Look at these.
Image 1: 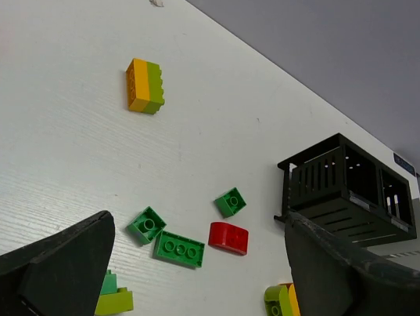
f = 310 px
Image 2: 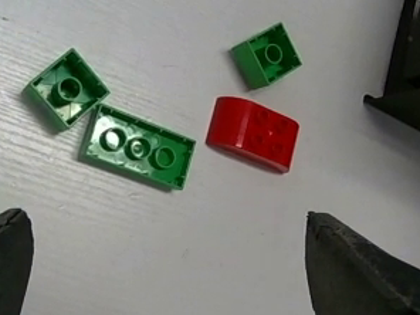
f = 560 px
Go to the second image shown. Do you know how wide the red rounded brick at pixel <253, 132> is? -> ~1.4 inches
